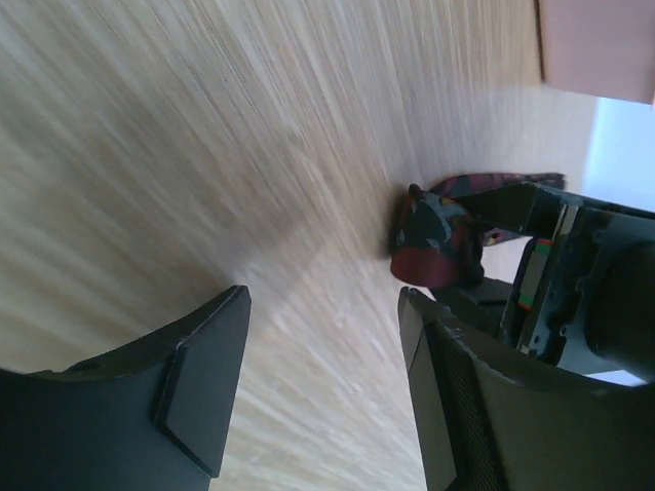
Measured from the camera, pixel [108, 369] is 2.7 inches away.
Weighing pixel [272, 427] against pixel [188, 84] for camera distance, the nearer is pixel [188, 84].
The actual distance between pixel [269, 347] and pixel [377, 431] is close to 7.1 inches.
Measured from the camera, the farther of pixel [377, 431] and pixel [212, 161] is pixel [377, 431].
Pixel [137, 135] appears at a camera distance of 4.2 inches.
